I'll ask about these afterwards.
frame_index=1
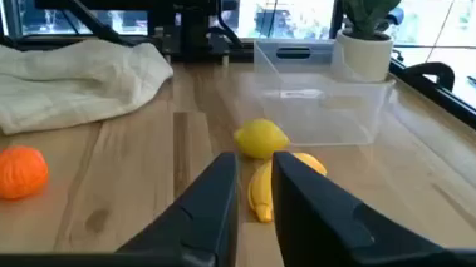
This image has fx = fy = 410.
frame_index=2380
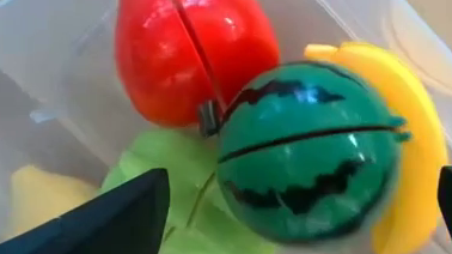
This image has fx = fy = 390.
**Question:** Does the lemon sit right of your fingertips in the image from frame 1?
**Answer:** Yes.

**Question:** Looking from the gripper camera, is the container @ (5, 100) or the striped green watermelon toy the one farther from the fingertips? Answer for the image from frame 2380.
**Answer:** container

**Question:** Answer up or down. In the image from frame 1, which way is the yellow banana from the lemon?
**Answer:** down

